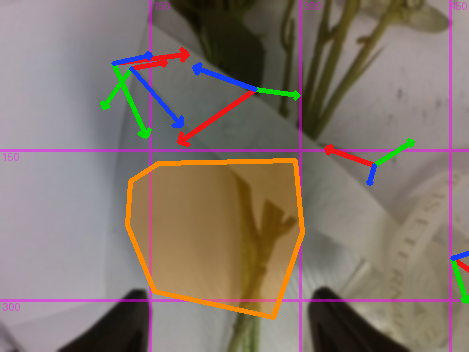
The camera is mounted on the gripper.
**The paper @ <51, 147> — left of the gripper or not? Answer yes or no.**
yes

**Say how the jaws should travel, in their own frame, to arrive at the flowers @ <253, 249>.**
0.7 centimeters right, 2.1 centimeters up and 1.0 centimeters forward

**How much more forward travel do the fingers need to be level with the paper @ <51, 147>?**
6.5 centimeters

